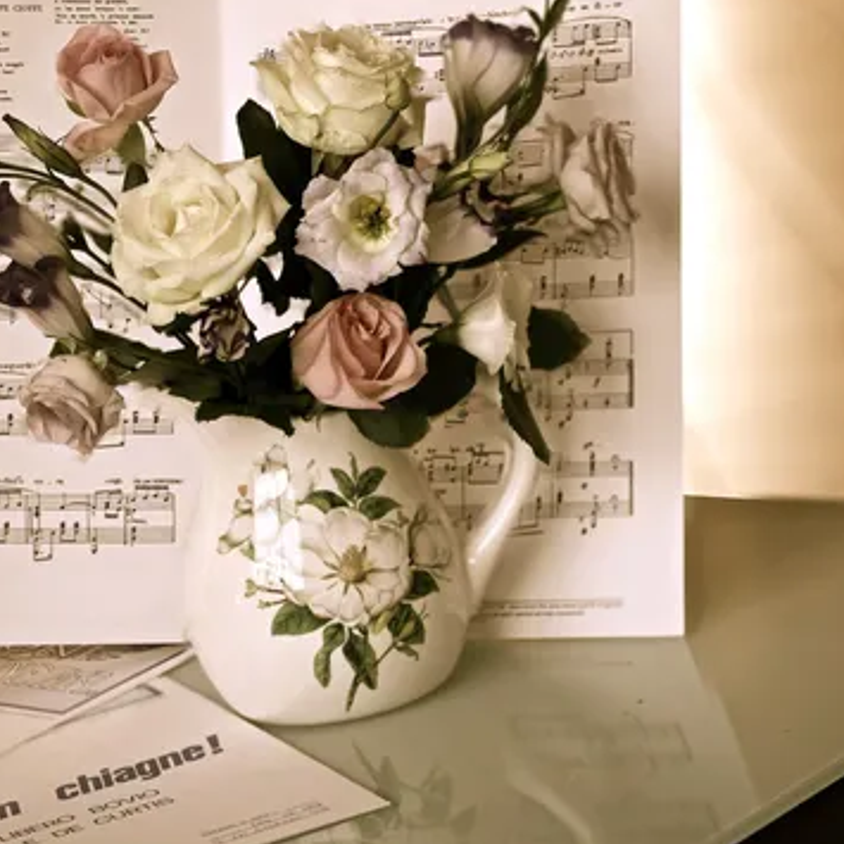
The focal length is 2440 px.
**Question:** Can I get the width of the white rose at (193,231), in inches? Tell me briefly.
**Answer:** In reality, the white rose at (193,231) is 3.0 inches wide.

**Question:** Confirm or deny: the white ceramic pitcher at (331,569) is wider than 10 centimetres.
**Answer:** yep

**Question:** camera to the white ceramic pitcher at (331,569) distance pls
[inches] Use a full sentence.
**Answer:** The z-distance from the camera to the white ceramic pitcher at (331,569) is 43.0 inches.

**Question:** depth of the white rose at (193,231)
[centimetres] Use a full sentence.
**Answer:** Relative to the camera, the white rose at (193,231) sits at a depth of 102.9 centimetres.

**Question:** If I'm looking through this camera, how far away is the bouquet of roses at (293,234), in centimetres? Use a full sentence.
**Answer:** The camera is separated from the bouquet of roses at (293,234) by 109.2 centimetres.

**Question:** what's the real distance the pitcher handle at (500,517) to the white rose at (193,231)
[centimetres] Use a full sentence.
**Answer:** The direct distance between the pitcher handle at (500,517) and the white rose at (193,231) works out to 23.6 centimetres.

